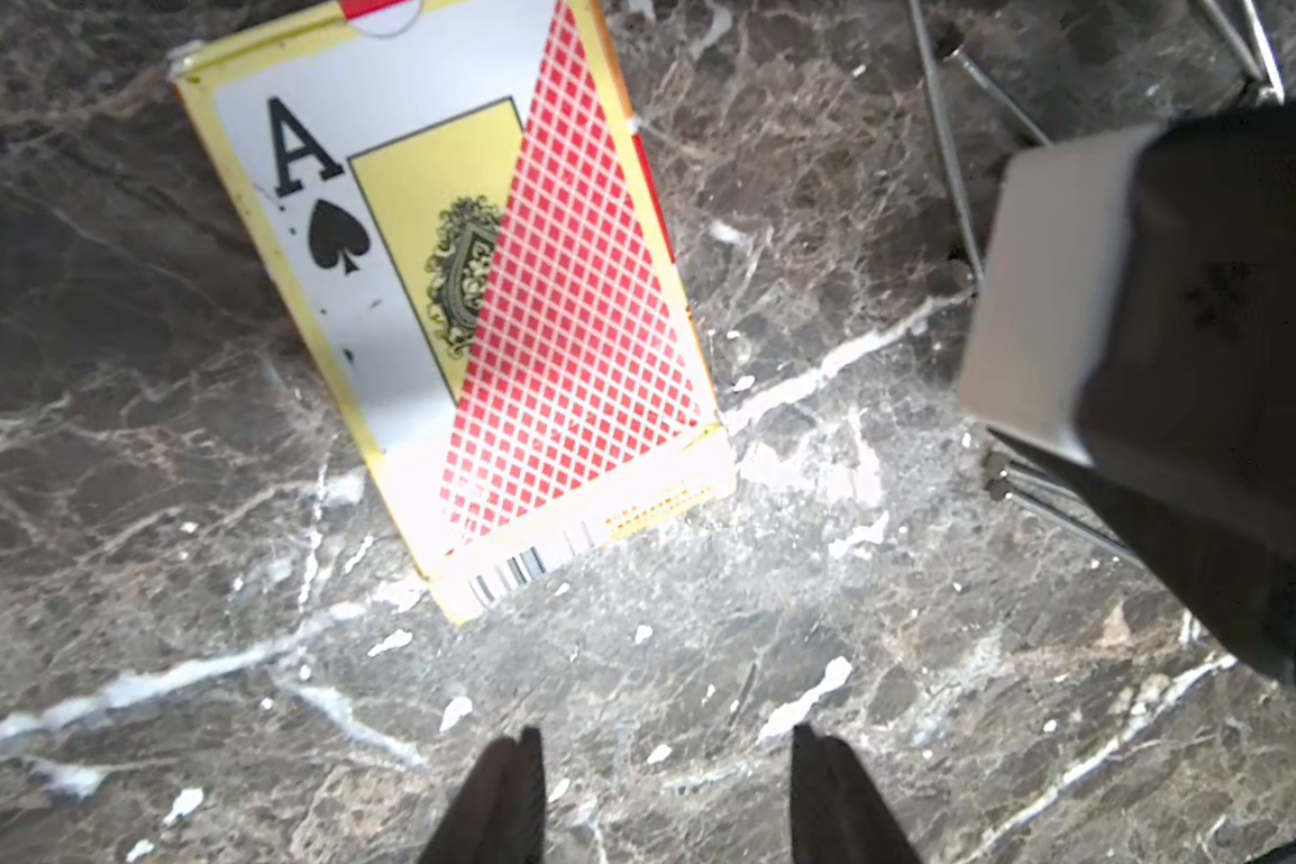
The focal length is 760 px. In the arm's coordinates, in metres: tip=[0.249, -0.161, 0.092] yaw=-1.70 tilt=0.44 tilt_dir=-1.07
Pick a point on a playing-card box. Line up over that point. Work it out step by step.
Playing-card box: pixel (417, 128)
Where the gripper would land: (563, 550)
Error right in the picture ≈ -0.022 m
Error up in the picture ≈ 0.076 m
Picture right, in the arm's axes = (cos(yaw), sin(yaw)) = (cos(-1.70), sin(-1.70)) = (-0.129, -0.992)
Picture up, in the arm's axes = (-sin(yaw), cos(yaw)) = (0.992, -0.129)
Move = error right · picture right + error up · picture up = -0.022 · (-0.129, -0.992) + 0.076 · (0.992, -0.129) = (0.078, 0.012) m
New position = tip + move = (0.249, -0.161) + (0.078, 0.012) = (0.327, -0.149) m
Distance to move = √(0.078² + 0.012²) = 0.079 m
Lined up before moving (within 0.02 m)? 0.079 ≥ 0.02, so no
